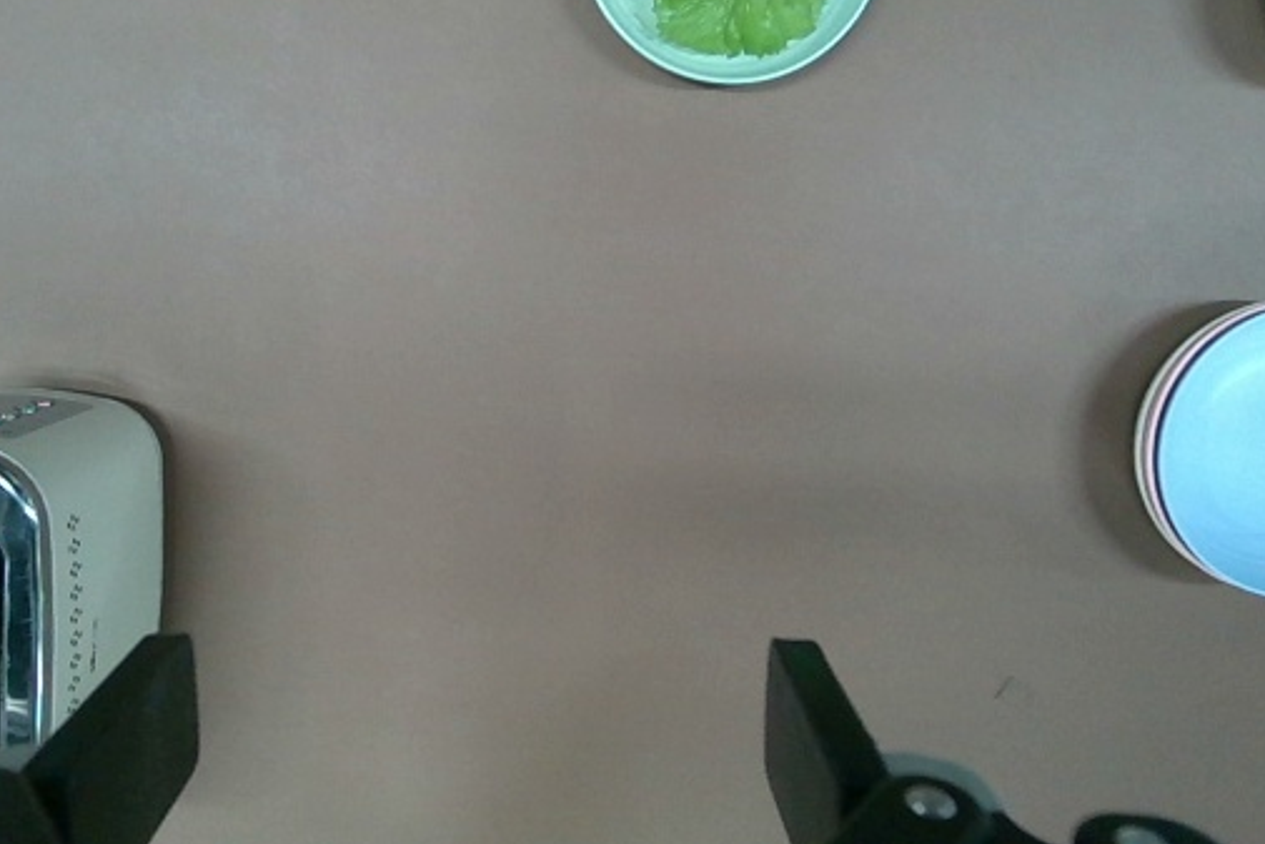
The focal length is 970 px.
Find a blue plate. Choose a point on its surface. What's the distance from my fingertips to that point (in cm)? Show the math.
Where the fingertips would meet: at (480, 698), depth: about 16.4 cm
Blue plate: at (1263, 447), depth: about 66.2 cm
Forward = object depth - fingertip depth = 66.2 - 16.4 = 49.8 cm
Right of the fingertips: about 50.7 cm
Down from the fingertips: about 1.7 cm
Straight-line distance = sqrt(forward^2 + right^2 + down^2) = sqrt(49.8^2 + 50.7^2 + 1.7^2) = 71.1 cm
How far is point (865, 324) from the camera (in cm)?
66.7
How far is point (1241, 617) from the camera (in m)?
0.689
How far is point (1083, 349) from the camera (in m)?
0.670
